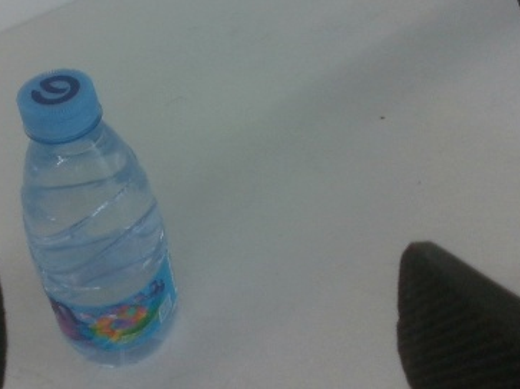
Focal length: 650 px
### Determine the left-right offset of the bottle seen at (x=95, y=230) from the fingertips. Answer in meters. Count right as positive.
-0.044

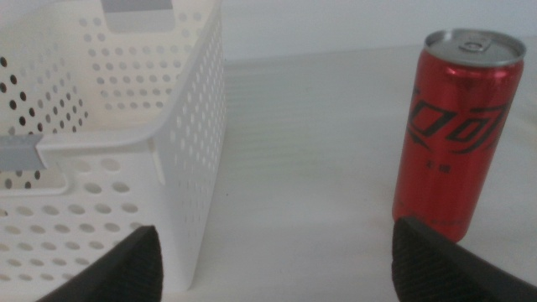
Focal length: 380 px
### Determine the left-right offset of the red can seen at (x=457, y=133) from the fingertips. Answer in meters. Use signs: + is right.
+0.104

